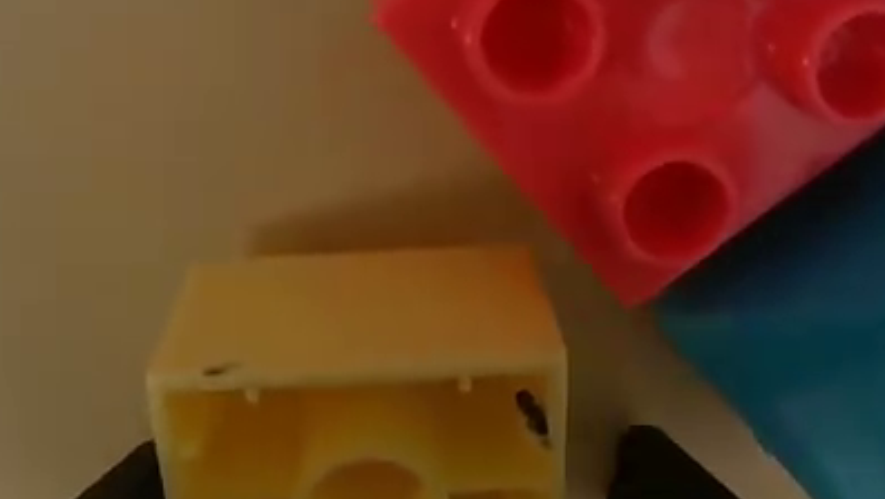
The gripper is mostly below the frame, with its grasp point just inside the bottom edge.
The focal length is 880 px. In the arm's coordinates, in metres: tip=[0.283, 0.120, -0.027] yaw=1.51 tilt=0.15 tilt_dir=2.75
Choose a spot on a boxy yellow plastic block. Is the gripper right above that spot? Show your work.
Boxy yellow plastic block: pixel (358, 309)
Going straight down, the gripper lands at: (401, 482)
Offset right in the image ≈ -0.004 m
Offset up in the image ≈ 0.028 m
Image right, in the arm's axes = (cos(yaw), sin(yaw)) = (cos(1.51), sin(1.51)) = (0.061, 0.998)
Image up, in the arm's axes = (-sin(yaw), cos(yaw)) = (-0.998, 0.061)
Move = offset right × image right + offset up × image up = -0.004 × (0.061, 0.998) + 0.028 × (-0.998, 0.061) = (-0.028, -0.002) m
New position = tip + move = (0.283, 0.120) + (-0.028, -0.002) = (0.255, 0.118) m
Distance to move = √((-0.028)² + (-0.002)²) = 0.028 m
Lined up (within 0.02 m)? 0.028 ≥ 0.02, so no
